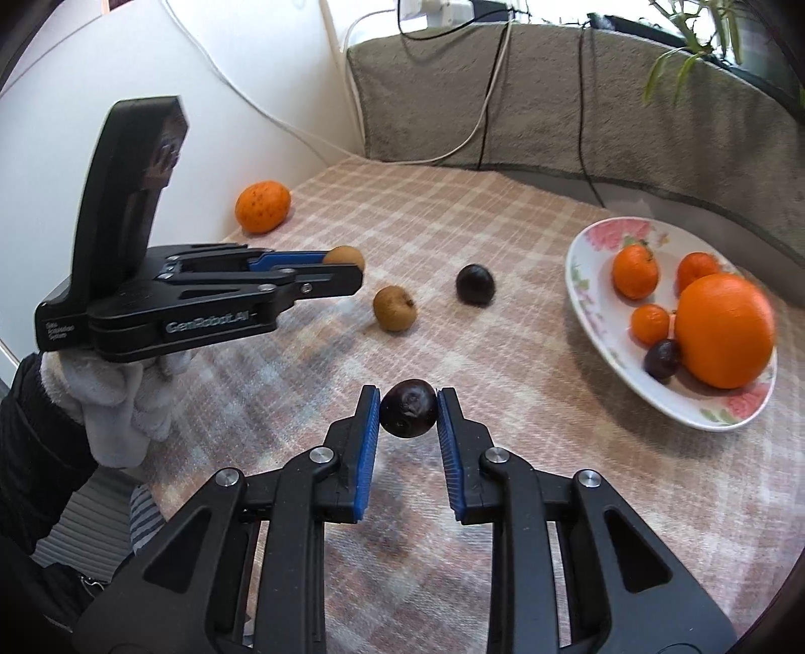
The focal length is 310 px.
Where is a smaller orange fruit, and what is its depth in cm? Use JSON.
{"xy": [635, 271], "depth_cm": 15.9}
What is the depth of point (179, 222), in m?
0.296
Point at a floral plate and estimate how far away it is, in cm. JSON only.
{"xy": [610, 323], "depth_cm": 15.6}
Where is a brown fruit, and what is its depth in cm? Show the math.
Position in the image: (395, 310)
Edges: (384, 288), (405, 329)
Apparent size = sqrt((405 - 384)^2 + (329 - 288)^2) = 46 px
Actual size ≈ 2.9 cm
Depth = focal length * actual size / apparent size = 310 * 2.9 / 46 = 19.5 cm
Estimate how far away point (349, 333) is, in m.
0.206
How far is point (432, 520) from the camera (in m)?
0.118
